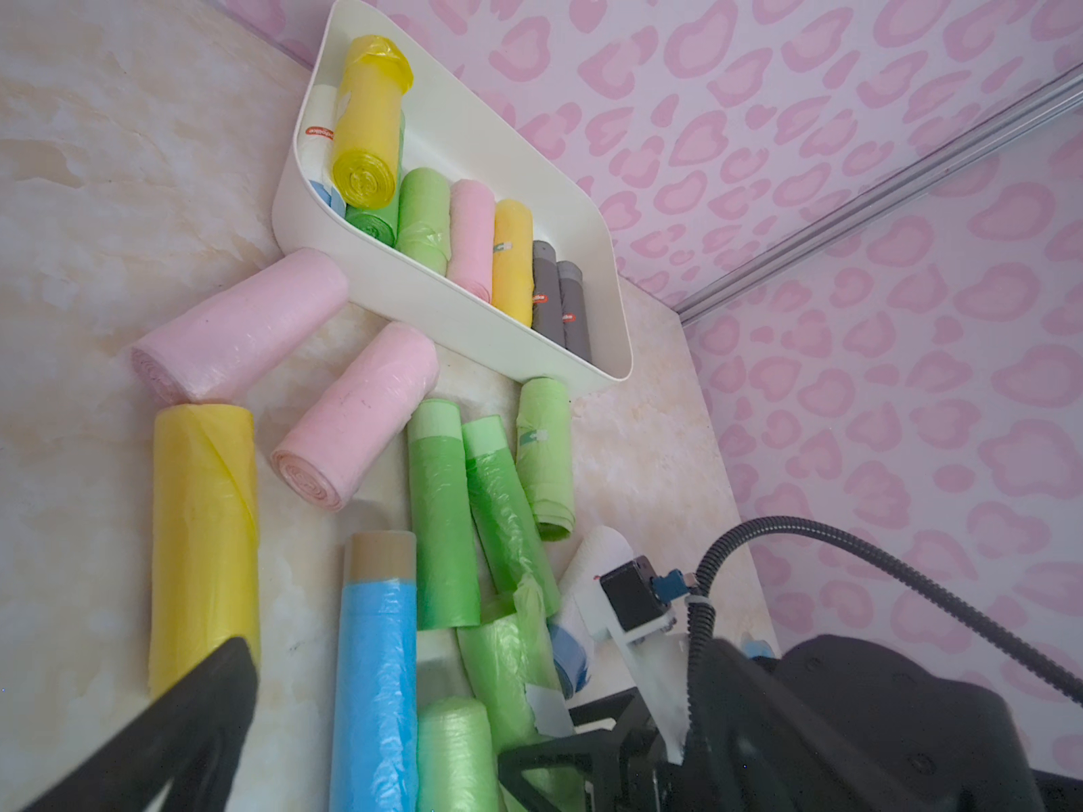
Operator: Taking the pink roll @ (198, 359) as the reference, is the grey roll @ (572, 280) farther or closer from the camera's point of view?
Robot: Farther
Operator: Would a person carrying the yellow roll @ (207, 509) over to the grey roll @ (572, 280) have to move it toward the right or the left side of the photo?
Robot: Right
Operator: To get the grey roll @ (572, 280) over to the pink roll @ (198, 359), would it have to go right or left in the image?
Robot: Left
